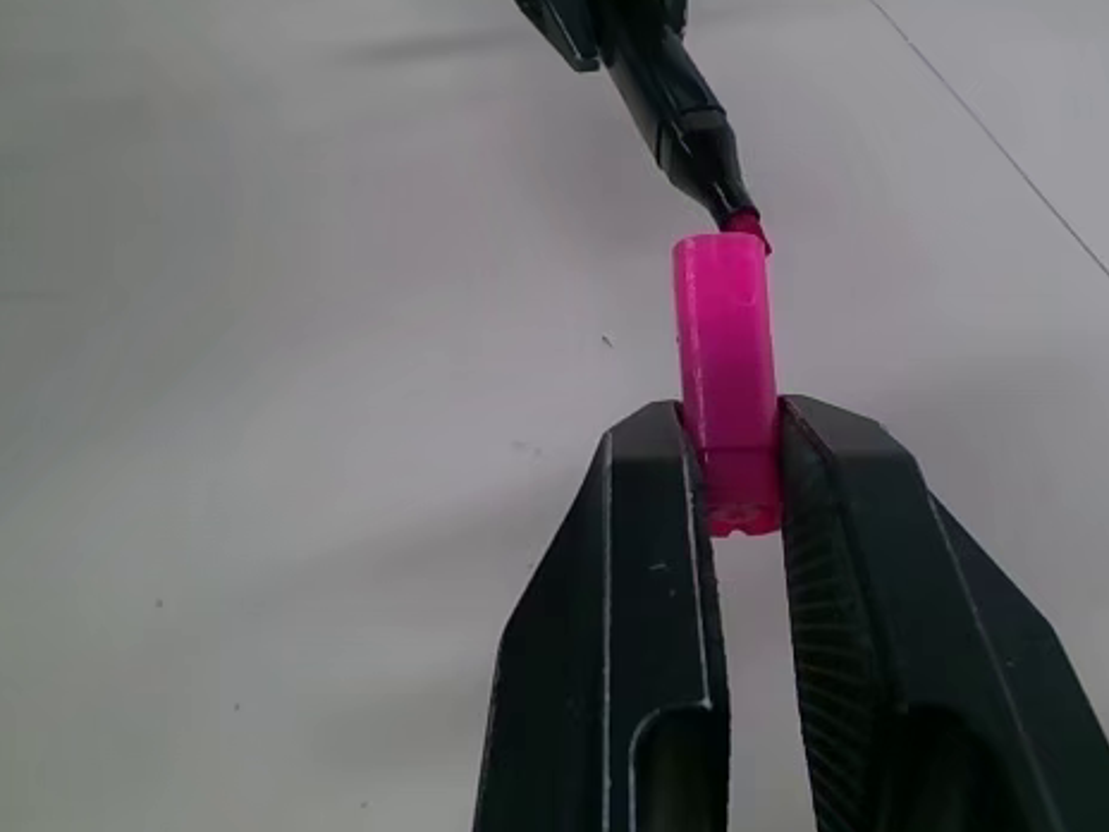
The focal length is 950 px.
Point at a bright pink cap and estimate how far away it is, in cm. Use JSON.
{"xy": [720, 357], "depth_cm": 9.8}
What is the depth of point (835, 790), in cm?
7.0
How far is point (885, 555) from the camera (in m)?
0.067
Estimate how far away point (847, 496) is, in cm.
7.2
